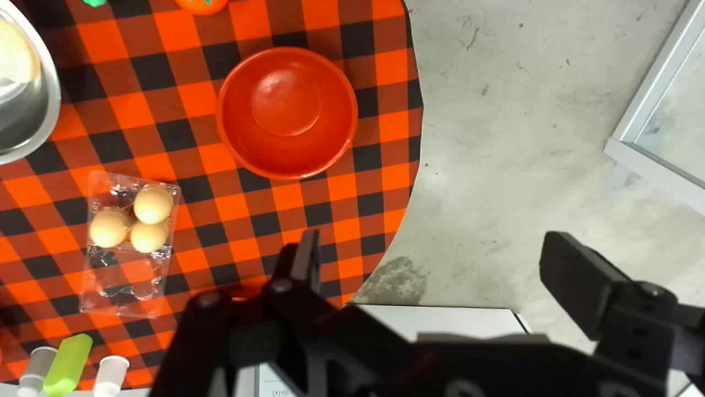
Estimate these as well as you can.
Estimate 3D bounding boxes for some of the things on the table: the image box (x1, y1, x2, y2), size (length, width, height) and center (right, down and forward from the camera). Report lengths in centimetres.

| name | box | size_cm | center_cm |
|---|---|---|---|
| red bowl | [216, 47, 357, 180] | [15.4, 15.3, 5.1] | [-7.8, -10.5, 48.9] |

